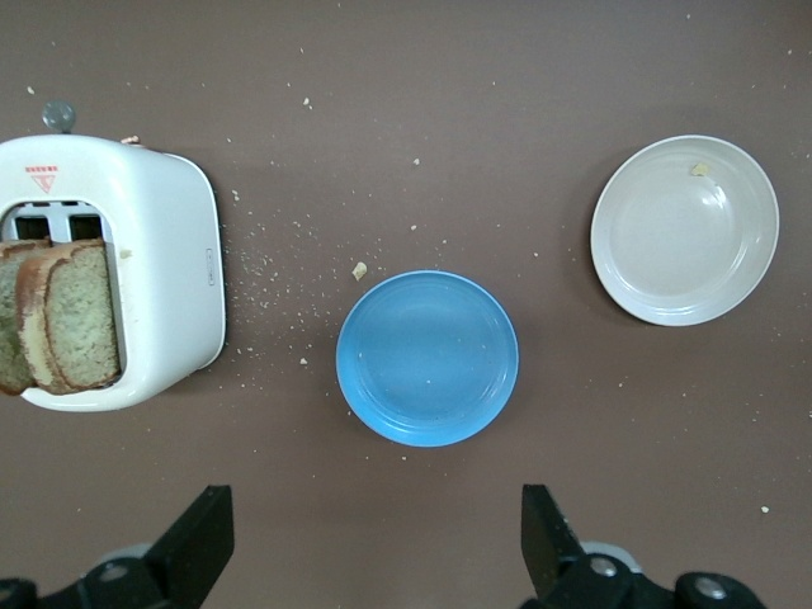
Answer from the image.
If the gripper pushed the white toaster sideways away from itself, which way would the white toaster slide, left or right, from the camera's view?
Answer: left
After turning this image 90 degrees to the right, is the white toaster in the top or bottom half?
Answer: top
